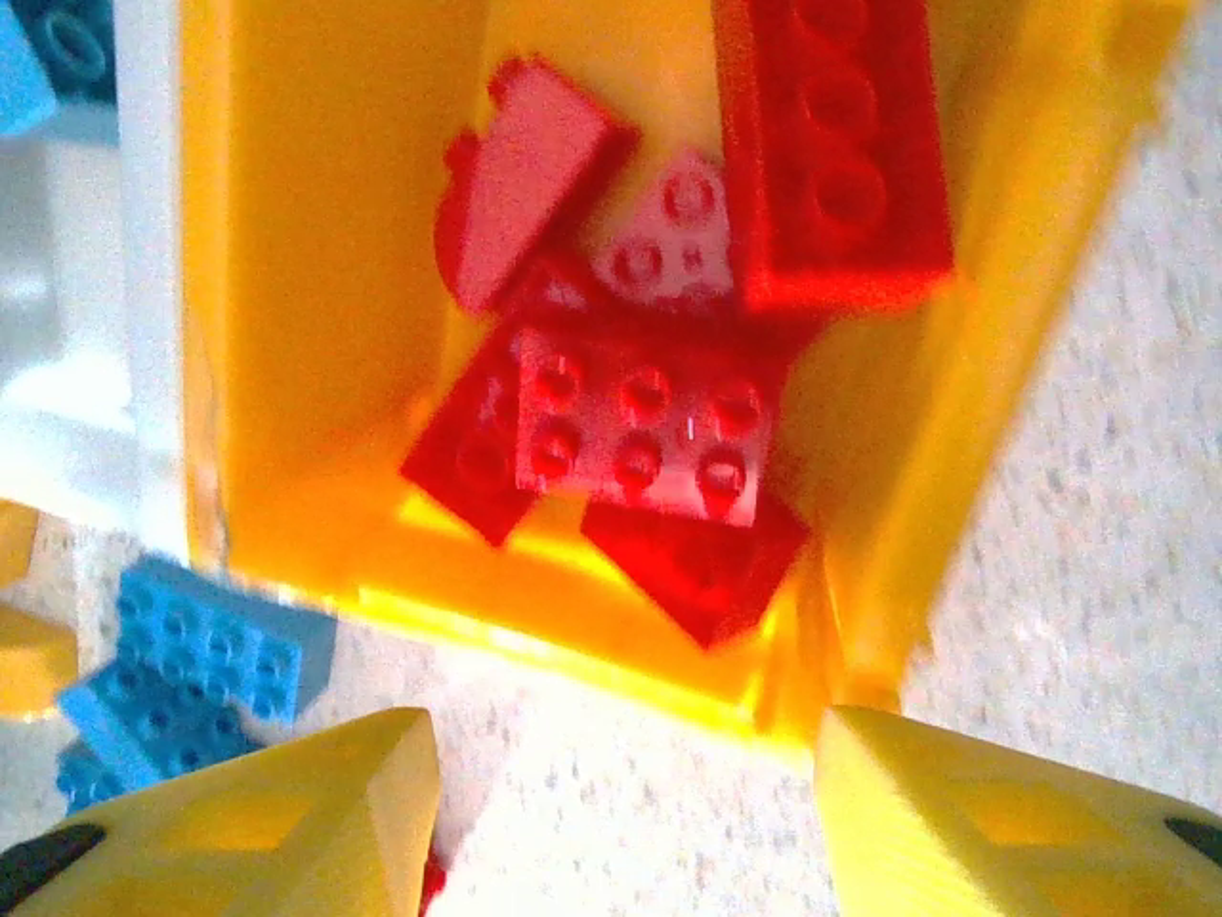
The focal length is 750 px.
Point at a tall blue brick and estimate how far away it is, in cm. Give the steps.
Pixel: (256, 650)
Edge pixels: (119, 608), (327, 678)
Size in the image = √((327 − 119)² + (678 − 608)²) = 219 px
Real size ≈ 6.6 cm
Distance from the camera = focal length × real size / size in the image = 750 × 6.6 / 219 = 22.6 cm
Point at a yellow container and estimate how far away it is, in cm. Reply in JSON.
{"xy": [329, 339], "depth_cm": 13.9}
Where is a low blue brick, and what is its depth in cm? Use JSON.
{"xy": [155, 730], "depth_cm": 23.5}
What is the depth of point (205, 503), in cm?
12.6
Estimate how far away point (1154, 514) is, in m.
0.17
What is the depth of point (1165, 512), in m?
0.17
